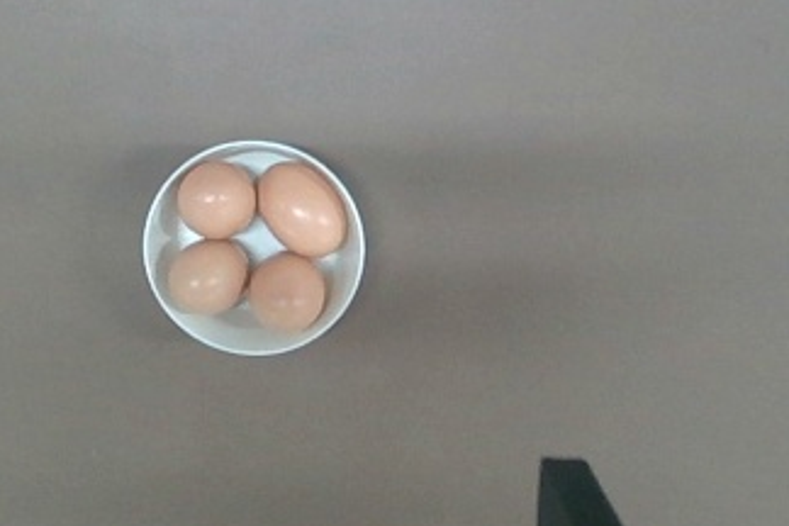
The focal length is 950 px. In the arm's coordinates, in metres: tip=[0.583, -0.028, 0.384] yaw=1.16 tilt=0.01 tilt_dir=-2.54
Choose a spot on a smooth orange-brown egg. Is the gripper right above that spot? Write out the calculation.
Smooth orange-brown egg: at (286, 286)
Going straight down, the gripper lands at: (311, 178)
Gap right in the picture ≈ -0.014 m
Gap up in the picture ≈ -0.057 m
Picture right, in the arm's axes = (cos(yaw), sin(yaw)) = (cos(1.16), sin(1.16)) = (0.399, 0.917)
Picture up, in the arm's axes = (-sin(yaw), cos(yaw)) = (-0.917, 0.399)
Move = gap right × picture right + gap up × picture up = -0.014 × (0.399, 0.917) + (-0.057) × (-0.917, 0.399) = (0.047, -0.036) m
New position = tip + move = (0.583, -0.028) + (0.047, -0.036) = (0.630, -0.064) m
Distance to move = √(0.047² + (-0.036)²) = 0.059 m
Lined up (within 0.02 m)? 0.059 ≥ 0.02, so no
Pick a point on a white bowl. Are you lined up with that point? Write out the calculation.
White bowl: at (232, 329)
Going straight down, the gripper lands at: (311, 178)
Gap right in the picture ≈ -0.045 m
Gap up in the picture ≈ -0.085 m
Picture right, in the arm's axes = (cos(yaw), sin(yaw)) = (cos(1.16), sin(1.16)) = (0.399, 0.917)
Picture up, in the arm's axes = (-sin(yaw), cos(yaw)) = (-0.917, 0.399)
Move = gap right × picture right + gap up × picture up = -0.045 × (0.399, 0.917) + (-0.085) × (-0.917, 0.399) = (0.060, -0.075) m
New position = tip + move = (0.583, -0.028) + (0.060, -0.075) = (0.643, -0.103) m
Distance to move = √(0.060² + (-0.075)²) = 0.096 m
Lined up (within 0.02 m)? 0.096 ≥ 0.02, so no
